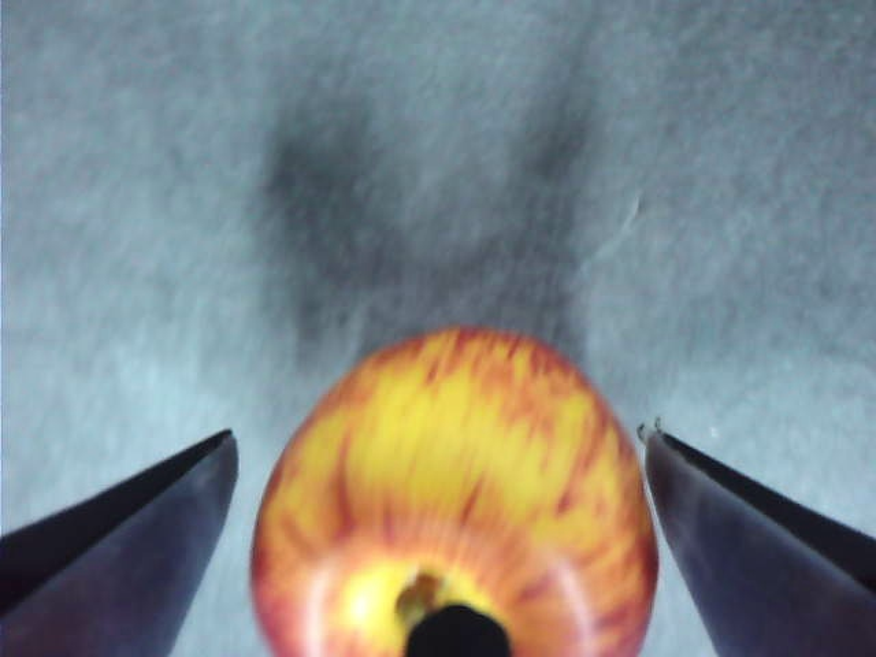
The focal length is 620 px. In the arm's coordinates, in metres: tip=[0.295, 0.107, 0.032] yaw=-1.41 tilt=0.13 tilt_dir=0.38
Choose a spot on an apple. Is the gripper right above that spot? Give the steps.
Apple: pixel (452, 493)
Spot straight below the gripper: (448, 445)
Offset right in the image ≈ 0.002 m
Offset up in the image ≈ 0.010 m (measured parallel to the ground, though from here the point appears below the landing spot)
Image right, in the arm's axes = (cos(yaw), sin(yaw)) = (cos(-1.41), sin(-1.41)) = (0.160, -0.987)
Image up, in the arm's axes = (-sin(yaw), cos(yaw)) = (0.987, 0.160)
Move = offset right · image right + offset up · image up = 0.002 · (0.160, -0.987) + 0.010 · (0.987, 0.160) = (0.010, 0.000) m
Goal = tip + move = (0.295, 0.107) + (0.010, 0.000) = (0.305, 0.107) m
Distance to move = √(0.010² + 0.000²) = 0.010 m
Lined up (within 0.02 m)? 0.010 < 0.02, so yes
